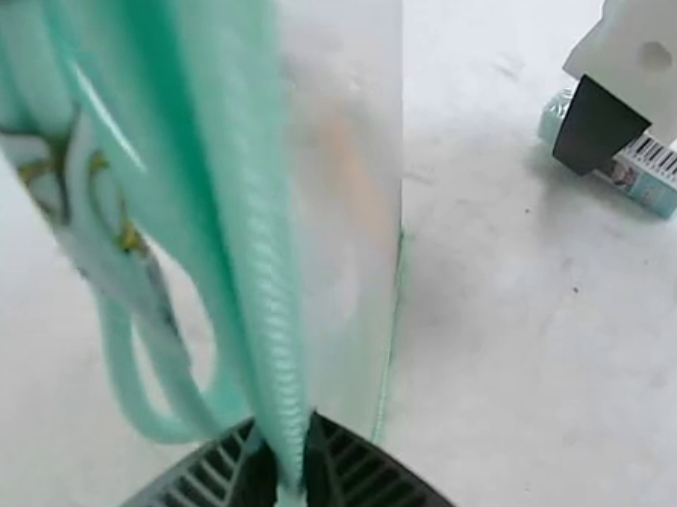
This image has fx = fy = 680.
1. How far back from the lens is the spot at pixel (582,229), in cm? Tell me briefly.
From where the picture was taken, the spot at pixel (582,229) is about 24.8 centimeters away.
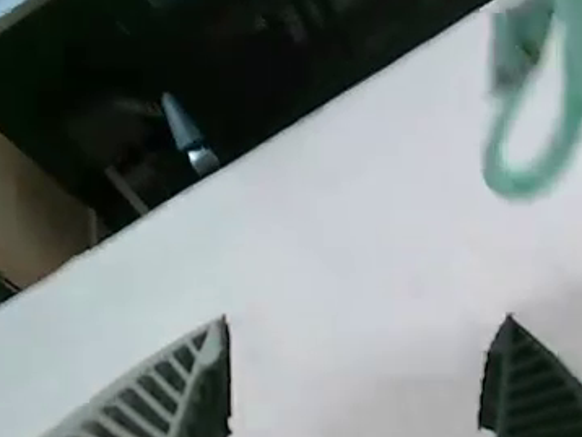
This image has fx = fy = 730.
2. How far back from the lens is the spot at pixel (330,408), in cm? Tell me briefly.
From where the picture was taken, the spot at pixel (330,408) is about 33.9 centimeters away.
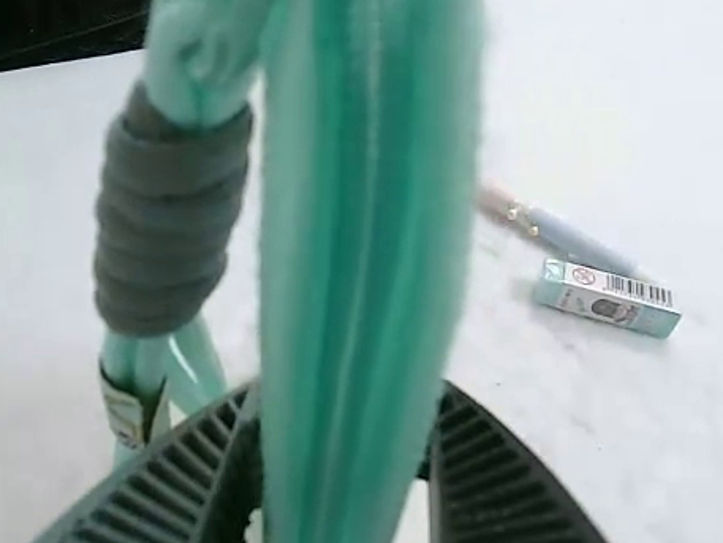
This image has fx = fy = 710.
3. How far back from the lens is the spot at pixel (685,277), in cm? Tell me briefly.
From where the picture was taken, the spot at pixel (685,277) is about 34.8 centimeters away.
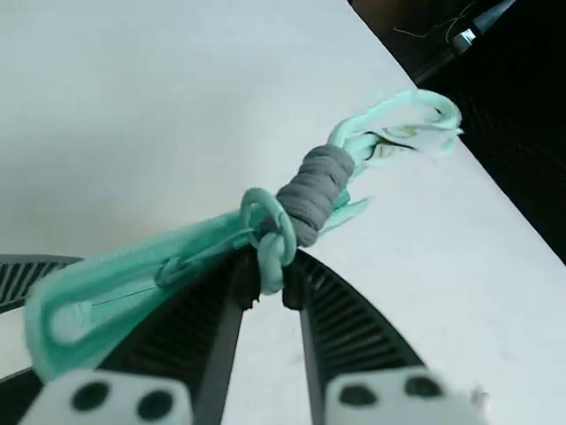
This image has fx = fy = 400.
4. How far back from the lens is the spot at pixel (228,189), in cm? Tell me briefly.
From where the picture was taken, the spot at pixel (228,189) is about 34.9 centimeters away.
